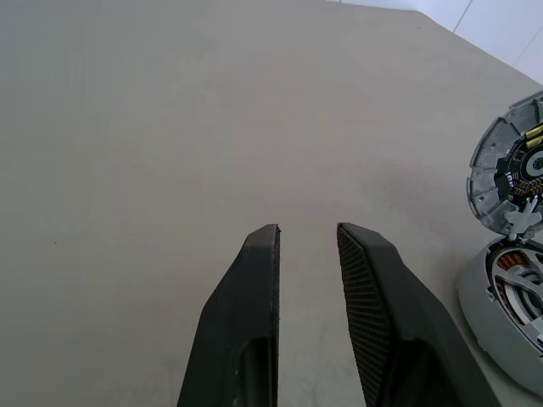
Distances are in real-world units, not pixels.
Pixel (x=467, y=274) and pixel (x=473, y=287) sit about 1.2 cm from each other.
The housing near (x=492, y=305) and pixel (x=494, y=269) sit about 2.4 cm from each other.
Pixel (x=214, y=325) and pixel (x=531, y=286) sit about 19.4 cm from each other.
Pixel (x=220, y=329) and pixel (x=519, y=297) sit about 18.9 cm from each other.
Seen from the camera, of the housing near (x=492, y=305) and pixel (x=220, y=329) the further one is the housing near (x=492, y=305).
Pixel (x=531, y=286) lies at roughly 18.0 cm from the camera.
